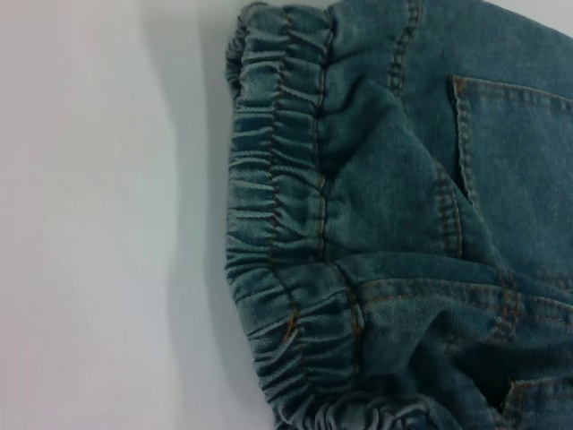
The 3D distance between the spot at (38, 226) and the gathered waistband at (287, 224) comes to 0.10 meters.
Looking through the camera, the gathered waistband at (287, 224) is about 0.23 meters away.
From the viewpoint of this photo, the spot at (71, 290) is 0.20 meters away.
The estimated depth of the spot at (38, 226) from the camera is 0.20 meters.
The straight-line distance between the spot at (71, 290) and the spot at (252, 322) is 0.07 meters.
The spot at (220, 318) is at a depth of 0.23 meters.
